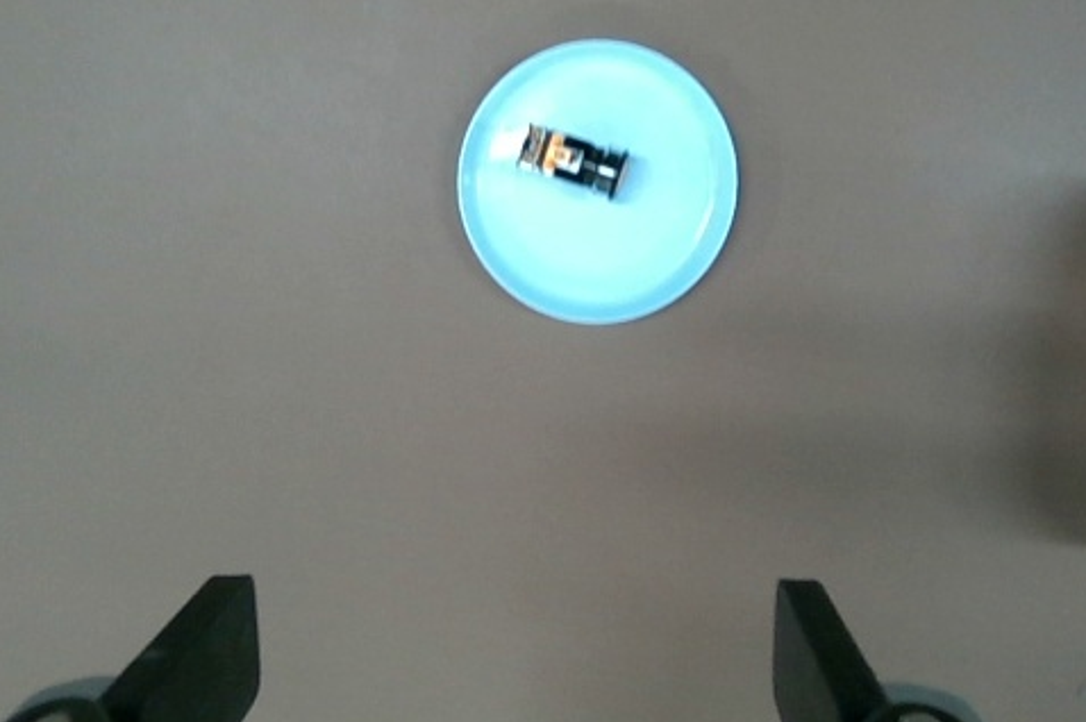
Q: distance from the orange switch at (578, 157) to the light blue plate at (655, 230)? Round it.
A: 0.08 m.
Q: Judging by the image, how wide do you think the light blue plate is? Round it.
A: 0.19 m.
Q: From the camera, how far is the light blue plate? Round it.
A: 0.60 m.
